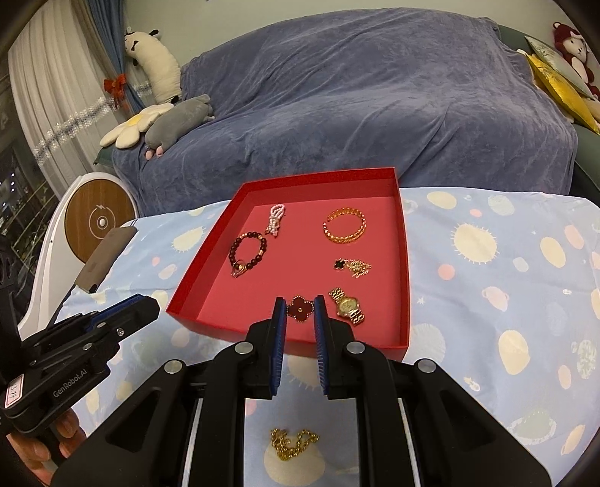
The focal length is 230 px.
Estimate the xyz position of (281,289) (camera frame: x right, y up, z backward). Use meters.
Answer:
(-0.021, -0.053, -0.265)

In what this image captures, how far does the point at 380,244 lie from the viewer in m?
0.269

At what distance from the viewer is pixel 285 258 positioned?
0.298 m

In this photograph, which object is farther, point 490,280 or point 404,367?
point 490,280

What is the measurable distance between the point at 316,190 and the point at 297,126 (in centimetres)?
48.6

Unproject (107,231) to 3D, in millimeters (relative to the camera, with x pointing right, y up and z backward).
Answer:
(-972, 57, -884)

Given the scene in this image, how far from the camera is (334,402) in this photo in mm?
164

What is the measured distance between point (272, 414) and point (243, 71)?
1492 millimetres

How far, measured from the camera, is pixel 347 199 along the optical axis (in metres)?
0.342

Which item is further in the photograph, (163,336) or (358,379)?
(163,336)

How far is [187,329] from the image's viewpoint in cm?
25.5

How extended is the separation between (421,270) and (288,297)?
15.1 centimetres

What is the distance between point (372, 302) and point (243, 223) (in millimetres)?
239

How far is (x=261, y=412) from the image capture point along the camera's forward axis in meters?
0.171

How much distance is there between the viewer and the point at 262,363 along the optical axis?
0.232 ft

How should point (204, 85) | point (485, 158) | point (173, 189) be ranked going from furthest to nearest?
1. point (204, 85)
2. point (173, 189)
3. point (485, 158)

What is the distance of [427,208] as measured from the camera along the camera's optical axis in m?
0.293

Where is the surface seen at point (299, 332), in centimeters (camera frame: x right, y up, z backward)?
(-0.1, -8.5, -21.4)

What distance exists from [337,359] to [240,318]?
0.201 metres

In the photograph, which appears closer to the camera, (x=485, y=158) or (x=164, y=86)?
(x=485, y=158)

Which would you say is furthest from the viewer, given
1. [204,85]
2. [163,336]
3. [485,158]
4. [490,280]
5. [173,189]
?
[204,85]

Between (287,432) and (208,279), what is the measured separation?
0.690 feet

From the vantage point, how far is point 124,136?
3.015ft
